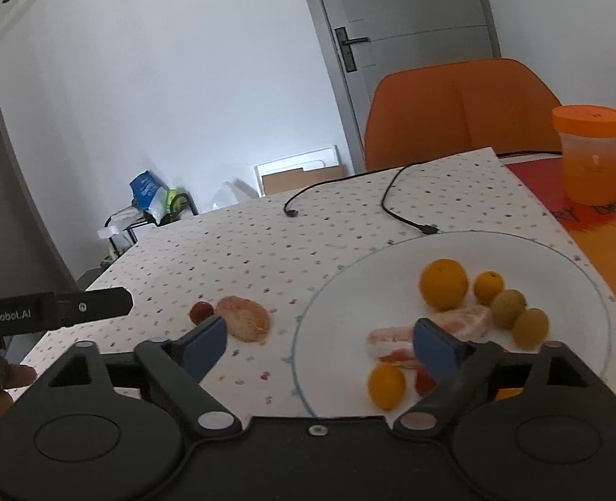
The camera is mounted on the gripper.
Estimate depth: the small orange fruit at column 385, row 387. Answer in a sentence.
The distance between the camera and the small orange fruit at column 385, row 387 comes out to 0.192 meters.
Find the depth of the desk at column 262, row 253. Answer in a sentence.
The picture puts the desk at column 262, row 253 at a depth of 0.446 meters.
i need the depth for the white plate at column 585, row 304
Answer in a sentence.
In this image, the depth of the white plate at column 585, row 304 is roughly 0.168 meters.
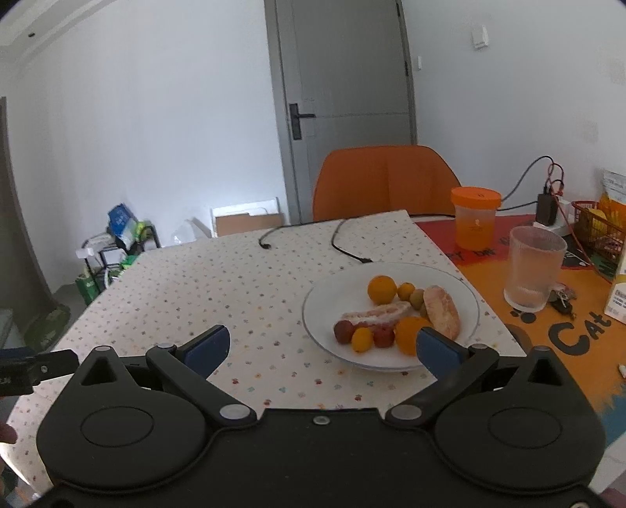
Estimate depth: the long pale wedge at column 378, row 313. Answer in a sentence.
The distance between the camera and the long pale wedge at column 378, row 313 comes out to 0.341 meters.
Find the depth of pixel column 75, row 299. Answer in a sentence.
The picture puts pixel column 75, row 299 at a depth of 1.876 meters.
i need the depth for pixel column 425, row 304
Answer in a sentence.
In this image, the depth of pixel column 425, row 304 is roughly 0.323 meters.
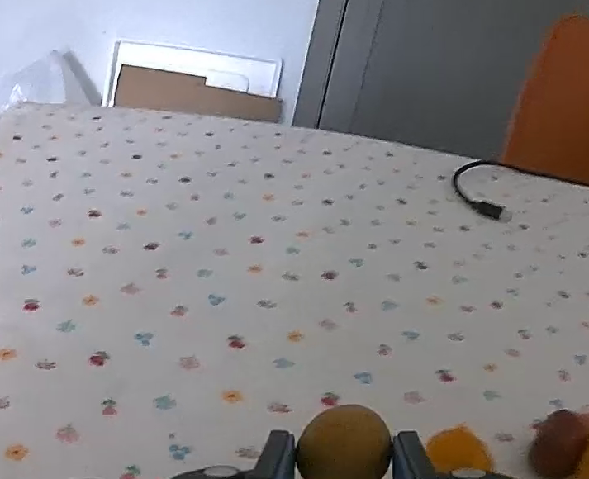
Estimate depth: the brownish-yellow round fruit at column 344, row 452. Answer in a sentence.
The distance between the camera and the brownish-yellow round fruit at column 344, row 452 comes out to 0.143 meters.
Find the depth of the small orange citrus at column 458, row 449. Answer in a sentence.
The picture puts the small orange citrus at column 458, row 449 at a depth of 0.191 meters.
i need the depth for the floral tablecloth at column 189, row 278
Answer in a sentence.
In this image, the depth of the floral tablecloth at column 189, row 278 is roughly 0.289 meters.
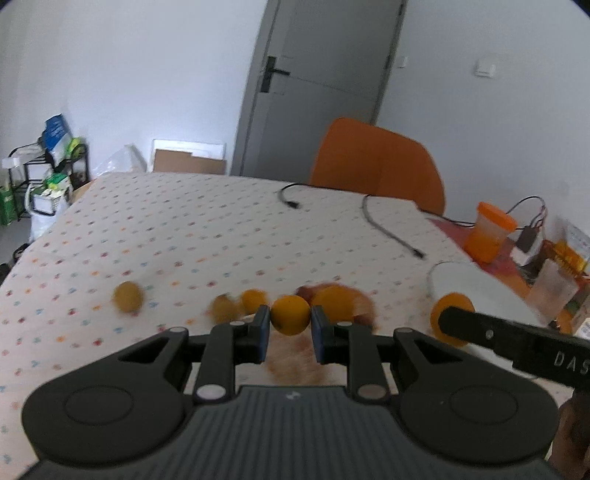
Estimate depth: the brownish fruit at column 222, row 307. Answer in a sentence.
The distance between the camera and the brownish fruit at column 222, row 307 comes out to 0.220 meters.
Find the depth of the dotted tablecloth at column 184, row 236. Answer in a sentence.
The picture puts the dotted tablecloth at column 184, row 236 at a depth of 0.323 meters.
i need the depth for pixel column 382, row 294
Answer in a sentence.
In this image, the depth of pixel column 382, row 294 is roughly 0.313 meters.
